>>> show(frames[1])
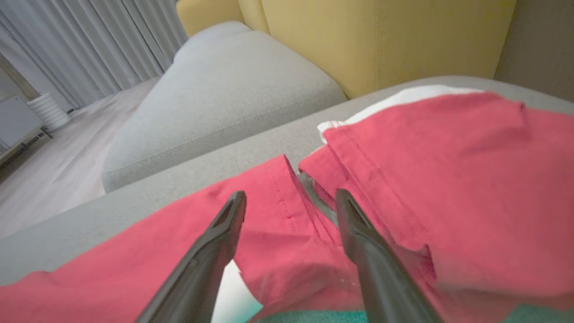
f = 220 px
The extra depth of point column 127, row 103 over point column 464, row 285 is 224.7 cm.
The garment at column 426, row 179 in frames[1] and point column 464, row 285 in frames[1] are 5.5 cm apart.
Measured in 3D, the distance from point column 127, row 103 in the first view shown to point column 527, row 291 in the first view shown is 301.5 cm.
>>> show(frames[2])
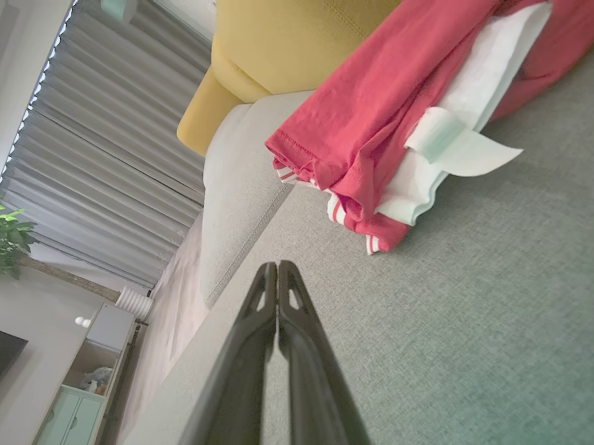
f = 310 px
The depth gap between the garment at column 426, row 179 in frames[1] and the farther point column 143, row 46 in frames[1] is 265.0 cm.
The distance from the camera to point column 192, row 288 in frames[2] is 214.6 cm.
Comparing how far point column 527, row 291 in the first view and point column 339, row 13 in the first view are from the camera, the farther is point column 339, row 13 in the first view.
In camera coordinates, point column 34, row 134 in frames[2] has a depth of 301.4 cm.
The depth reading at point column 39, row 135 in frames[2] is 303.2 cm.
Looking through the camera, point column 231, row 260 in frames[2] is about 61.1 cm away.
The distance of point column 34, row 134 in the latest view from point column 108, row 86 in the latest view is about 94.4 cm.
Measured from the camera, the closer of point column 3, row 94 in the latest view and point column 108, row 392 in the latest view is point column 108, row 392 in the latest view.
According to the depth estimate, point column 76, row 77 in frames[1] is 276.2 cm from the camera.
